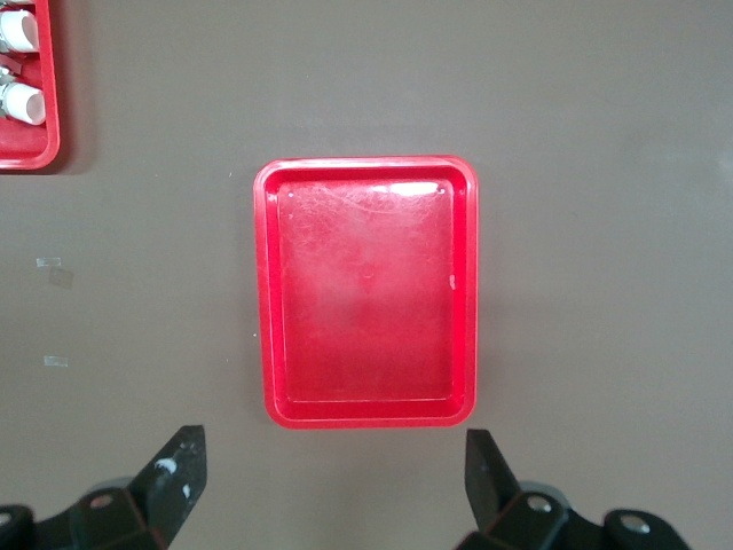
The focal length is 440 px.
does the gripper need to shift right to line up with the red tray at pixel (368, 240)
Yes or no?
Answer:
yes
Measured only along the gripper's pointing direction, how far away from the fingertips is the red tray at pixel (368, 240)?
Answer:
The red tray at pixel (368, 240) is 40.4 cm ahead.
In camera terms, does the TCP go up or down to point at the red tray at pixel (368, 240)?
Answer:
I'd say up.
